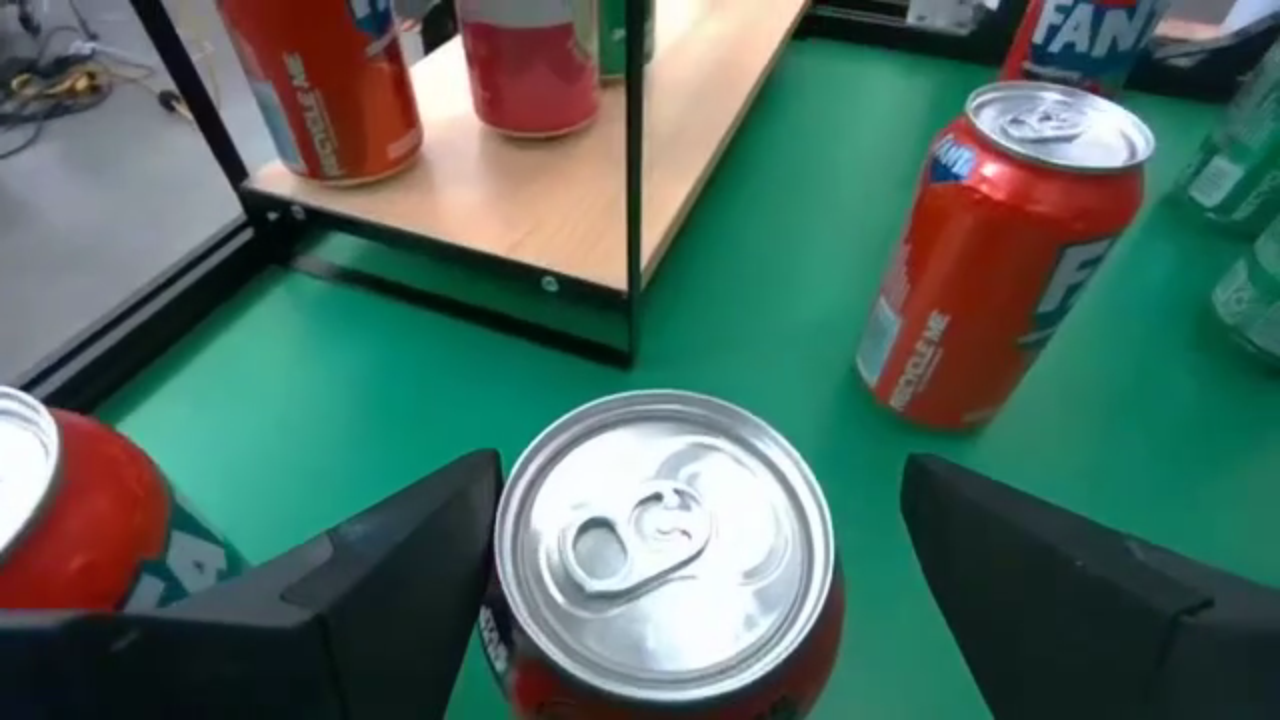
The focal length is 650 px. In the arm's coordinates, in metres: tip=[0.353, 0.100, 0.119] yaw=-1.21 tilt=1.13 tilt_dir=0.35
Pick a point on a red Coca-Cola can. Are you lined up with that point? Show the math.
Red Coca-Cola can: pixel (661, 551)
Spot straight below the gripper: (705, 478)
Offset right in the picture: about -0.008 m
Offset up in the picture: about -0.014 m
Picture right, in the arm's axes = (cos(yaw), sin(yaw)) = (cos(-1.21), sin(-1.21)) = (0.353, -0.936)
Picture up, in the arm's axes = (-sin(yaw), cos(yaw)) = (0.936, 0.353)
Move = offset right * picture right + offset up * picture up = -0.008 * (0.353, -0.936) + (-0.014) * (0.936, 0.353) = (-0.016, 0.003) m
Target = tip + move = (0.353, 0.100) + (-0.016, 0.003) = (0.337, 0.103) m
Distance to move = sqrt((-0.016)^2 + 0.003^2) = 0.016 m
Lined up (within 0.02 m)? 0.016 < 0.02, so yes
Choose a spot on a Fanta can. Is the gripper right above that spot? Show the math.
Fanta can: pixel (1001, 253)
Spot straight below the gripper: (705, 478)
Offset right in the picture: about 0.102 m
Offset up in the picture: about 0.103 m
Picture right, in the arm's axes = (cos(yaw), sin(yaw)) = (cos(-1.21), sin(-1.21)) = (0.353, -0.936)
Picture up, in the arm's axes = (-sin(yaw), cos(yaw)) = (0.936, 0.353)
Move = offset right * picture right + offset up * picture up = 0.102 * (0.353, -0.936) + 0.103 * (0.936, 0.353) = (0.132, -0.059) m
Target = tip + move = (0.353, 0.100) + (0.132, -0.059) = (0.485, 0.041) m
Distance to move = sqrt(0.132^2 + (-0.059)^2) = 0.145 m
Lined up (within 0.02 m)? 0.145 >= 0.02, so no
